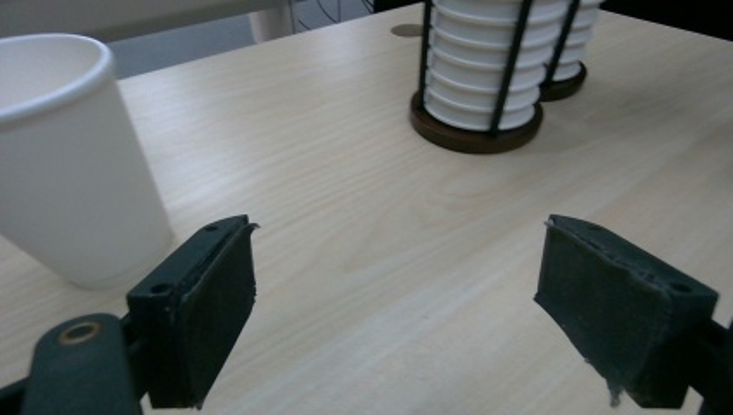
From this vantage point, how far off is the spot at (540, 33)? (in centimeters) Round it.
23 centimeters

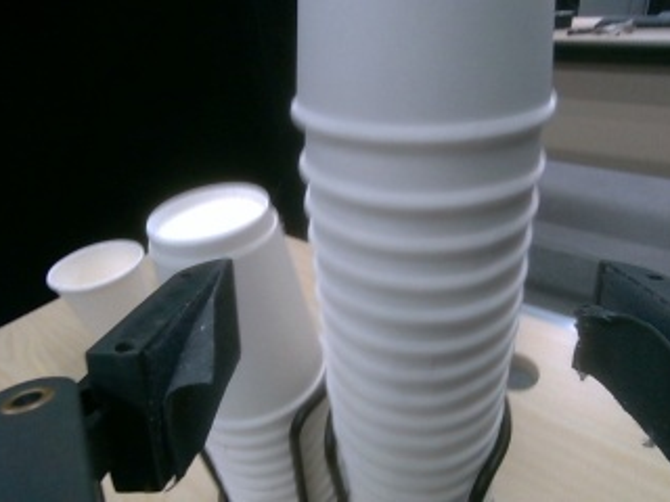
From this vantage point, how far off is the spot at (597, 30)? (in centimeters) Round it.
129 centimeters

